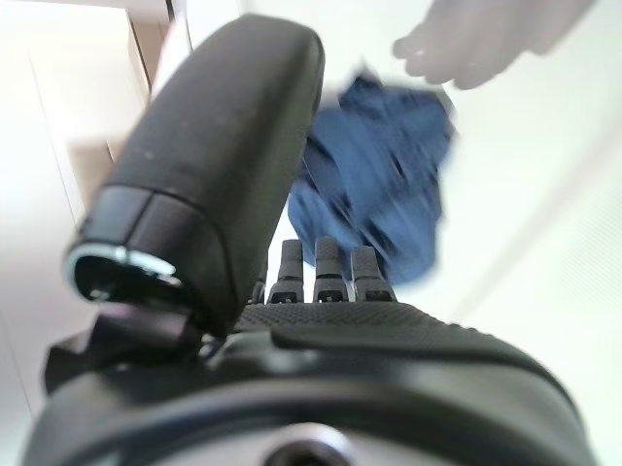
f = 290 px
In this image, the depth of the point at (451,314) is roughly 36.2 centimetres.
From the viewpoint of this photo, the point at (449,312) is 36.4 centimetres away.
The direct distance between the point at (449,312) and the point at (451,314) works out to 0.3 centimetres.
